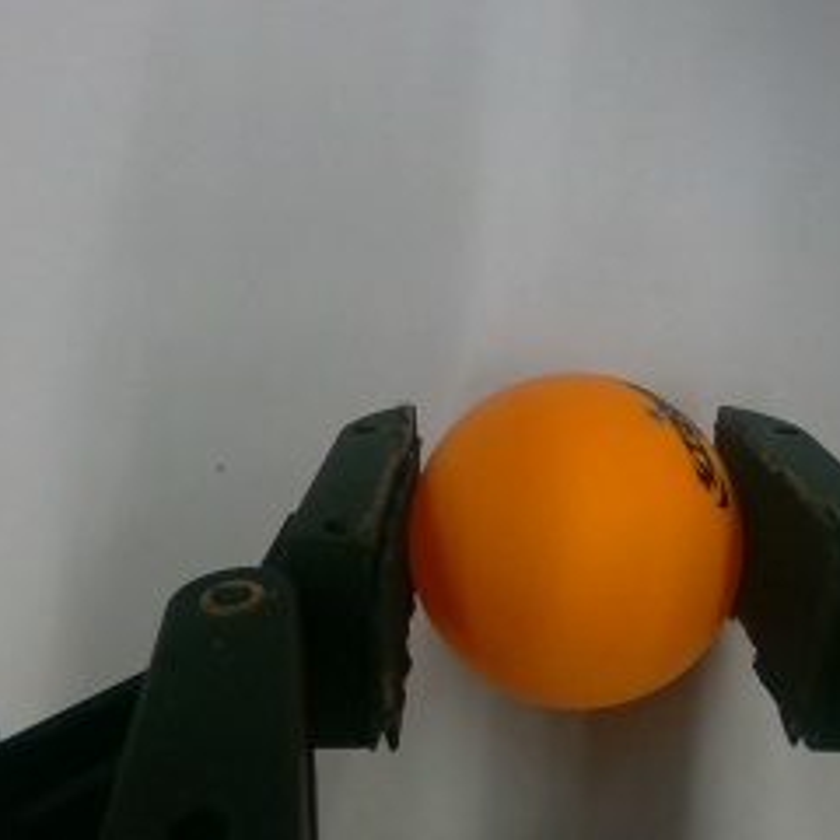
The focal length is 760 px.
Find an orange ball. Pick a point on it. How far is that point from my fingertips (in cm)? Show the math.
Where the fingertips would meet: pixel (565, 470), depth ≈ 11.4 cm
Orange ball: pixel (575, 533), depth ≈ 6.9 cm
Ahead = object depth − fingertip depth = 6.9 − 11.4 = -4.5 cm
Right of the fingertips ≈ -0.3 cm
Down from the fingertips ≈ 0.3 cm
Total distance = √(ahead² + right² + down²) = √((-4.5)² + (-0.3)² + 0.3²) = 4.5 cm
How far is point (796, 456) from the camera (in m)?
0.08
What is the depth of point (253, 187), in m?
0.14
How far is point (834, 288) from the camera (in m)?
0.13
